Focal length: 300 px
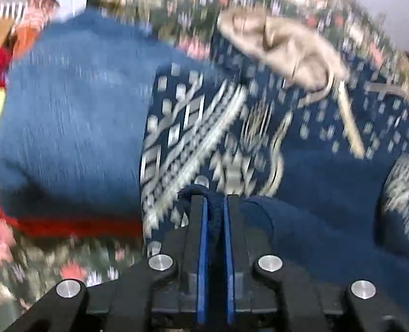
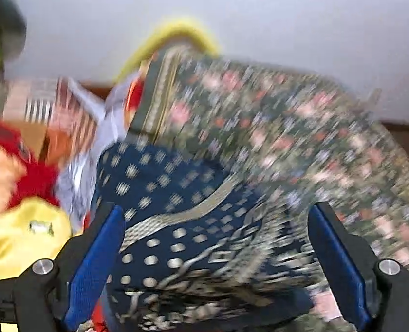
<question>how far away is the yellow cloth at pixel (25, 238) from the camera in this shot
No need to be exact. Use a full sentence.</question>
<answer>Looking through the camera, the yellow cloth at pixel (25, 238) is about 41 centimeters away.</answer>
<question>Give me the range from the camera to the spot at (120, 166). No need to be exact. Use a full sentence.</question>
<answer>The spot at (120, 166) is at a depth of 34 centimeters.</answer>
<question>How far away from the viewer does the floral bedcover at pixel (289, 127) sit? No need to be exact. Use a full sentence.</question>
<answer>Along the camera's viewing axis, the floral bedcover at pixel (289, 127) is 71 centimeters out.</answer>
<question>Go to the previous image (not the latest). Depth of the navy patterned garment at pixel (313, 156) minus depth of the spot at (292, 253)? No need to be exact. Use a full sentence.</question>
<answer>Along the depth axis, the navy patterned garment at pixel (313, 156) lies beyond the spot at (292, 253) by 14 centimeters.</answer>
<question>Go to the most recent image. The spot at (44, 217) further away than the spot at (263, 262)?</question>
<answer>yes</answer>
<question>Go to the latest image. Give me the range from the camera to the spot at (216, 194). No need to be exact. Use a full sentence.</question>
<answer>The distance between the lens and the spot at (216, 194) is 38 centimeters.</answer>
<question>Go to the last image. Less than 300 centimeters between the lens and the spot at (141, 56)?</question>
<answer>yes</answer>
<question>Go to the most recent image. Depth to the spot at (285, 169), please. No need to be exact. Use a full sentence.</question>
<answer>The z-distance from the camera to the spot at (285, 169) is 64 centimeters.</answer>
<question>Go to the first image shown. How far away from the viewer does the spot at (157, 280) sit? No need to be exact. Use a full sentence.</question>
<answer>Along the camera's viewing axis, the spot at (157, 280) is 7 centimeters out.</answer>
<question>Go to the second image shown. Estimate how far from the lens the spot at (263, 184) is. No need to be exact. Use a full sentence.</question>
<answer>The estimated depth of the spot at (263, 184) from the camera is 63 centimeters.</answer>
